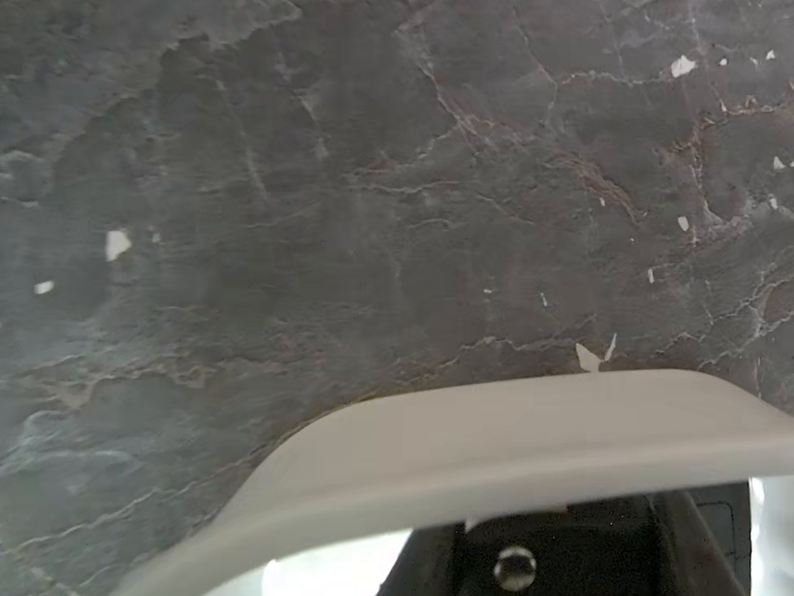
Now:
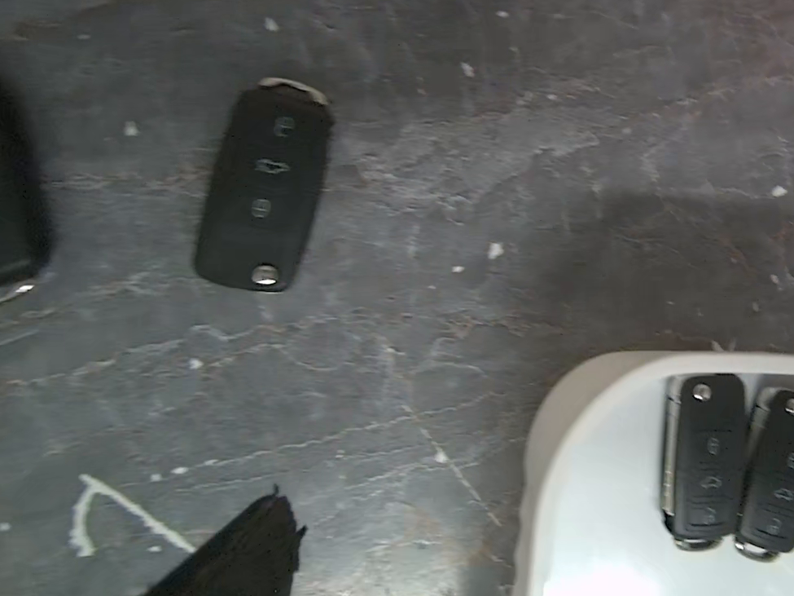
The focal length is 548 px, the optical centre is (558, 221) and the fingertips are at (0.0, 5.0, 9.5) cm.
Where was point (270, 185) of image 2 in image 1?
out of view
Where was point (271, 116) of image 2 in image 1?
out of view
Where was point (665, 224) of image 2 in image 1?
[461, 153]
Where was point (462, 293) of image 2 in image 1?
[63, 328]
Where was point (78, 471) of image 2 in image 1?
out of view
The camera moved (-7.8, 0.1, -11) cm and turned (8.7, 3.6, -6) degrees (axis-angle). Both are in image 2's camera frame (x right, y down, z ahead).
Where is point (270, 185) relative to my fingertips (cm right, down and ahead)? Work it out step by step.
Same point in image 1: out of view, so can't triangulate
Depth by eye ≈ 18.6 cm
Right of the camera = (x - centre x) * depth / focal length = (270 - 558) * 18.6 / 548 = -9.8 cm
Down from the camera = (y - centre y) * depth / focal length = (185 - 221) * 18.6 / 548 = -1.2 cm
Offset = (right, down, depth) - fingertips = (-9.8, -1.2, 18.6) - (0.0, 5.0, 9.5) = (-9.8, -6.2, 9.1) cm
Between the fingers? no
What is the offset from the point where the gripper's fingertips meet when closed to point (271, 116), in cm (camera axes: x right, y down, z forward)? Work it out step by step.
Same point in image 1: out of view, so can't triangulate
Depth by eye ≈ 18.7 cm
Right of the camera ≈ -9.8 cm
Down from the camera ≈ -3.4 cm
Offset = (right, down, depth) - fingertips = (-9.8, -3.4, 18.7) - (0.0, 5.0, 9.5) = (-9.8, -8.4, 9.2) cm
Between the fingers? no
